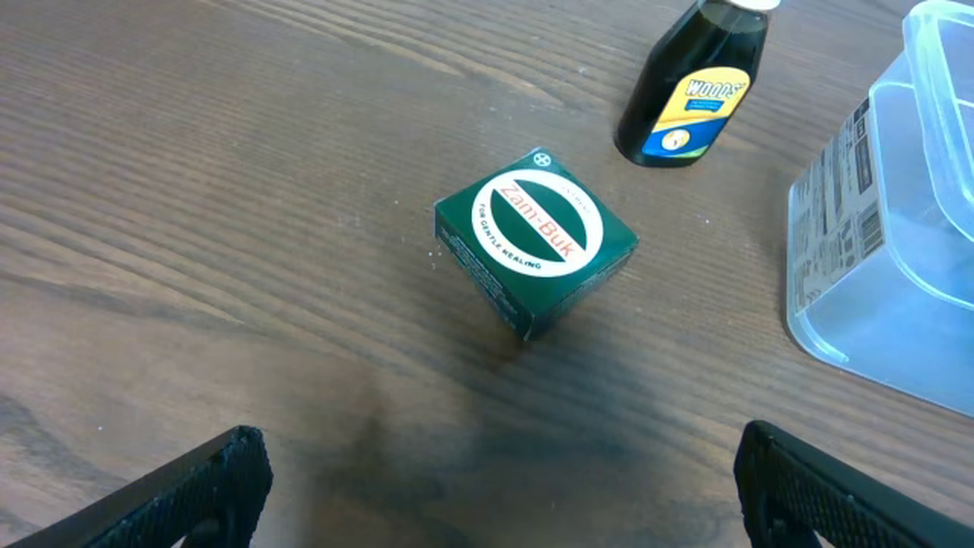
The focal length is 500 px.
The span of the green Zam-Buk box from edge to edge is six centimetres.
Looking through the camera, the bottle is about twenty-two centimetres away.
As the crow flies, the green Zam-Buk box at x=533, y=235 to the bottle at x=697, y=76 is eleven centimetres.
